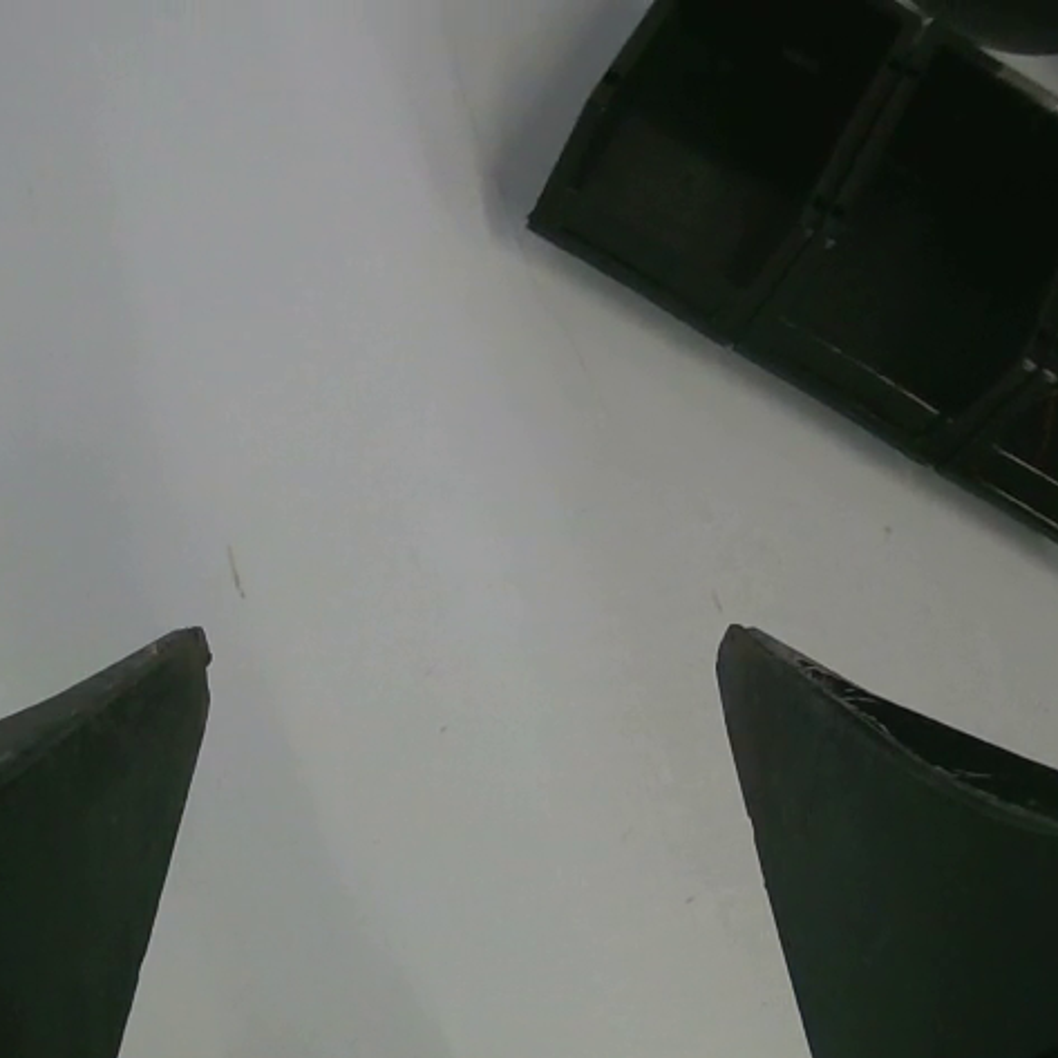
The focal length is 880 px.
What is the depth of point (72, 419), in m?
0.42
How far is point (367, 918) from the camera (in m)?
0.40
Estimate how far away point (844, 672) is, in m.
0.45
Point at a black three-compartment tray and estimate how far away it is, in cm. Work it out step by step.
Pixel: (826, 180)
Endpoints: (837, 407), (1029, 84)
Apparent size = sqrt((1029 - 837)^2 + (407 - 84)^2) = 376 px
Actual size: about 18.2 cm
Depth = focal length * actual size / apparent size = 880 * 18.2 / 376 = 42.6 cm
